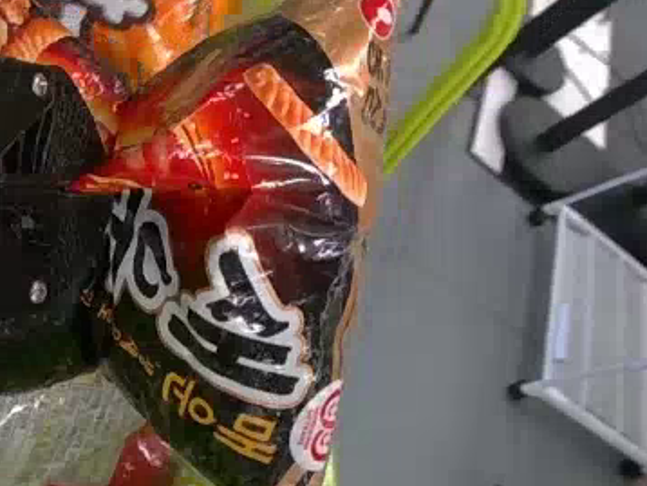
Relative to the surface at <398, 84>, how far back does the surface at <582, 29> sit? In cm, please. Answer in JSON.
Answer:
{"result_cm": 66}
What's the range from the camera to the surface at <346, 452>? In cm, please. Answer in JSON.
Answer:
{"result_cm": 132}
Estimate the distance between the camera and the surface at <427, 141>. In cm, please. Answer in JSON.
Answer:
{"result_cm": 178}
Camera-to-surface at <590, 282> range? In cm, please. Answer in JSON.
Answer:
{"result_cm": 181}
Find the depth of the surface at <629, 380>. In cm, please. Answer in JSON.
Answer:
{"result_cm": 175}
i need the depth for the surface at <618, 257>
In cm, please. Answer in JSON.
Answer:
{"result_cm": 193}
